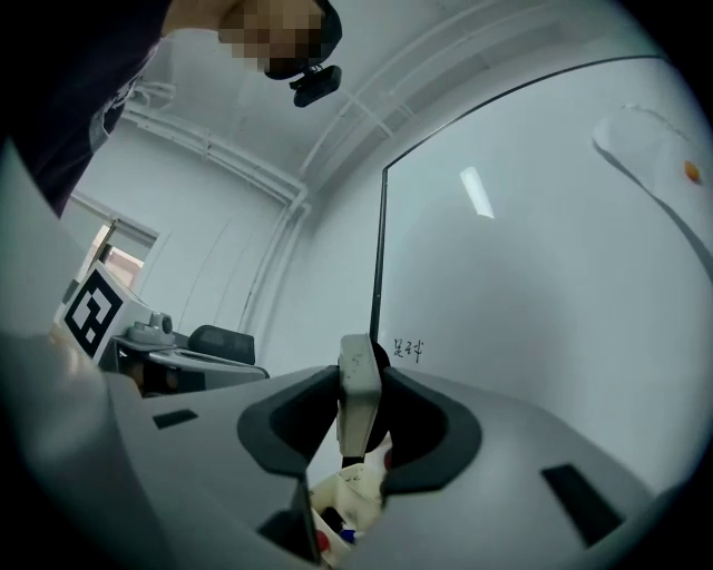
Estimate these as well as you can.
| the surface at [227, 160] depth (from camera) | 1.48 m |
| camera-to-surface at [303, 253] distance | 2.11 m |
| farther-by the surface at [208, 317] vs the surface at [408, 186] | 0.90 m |
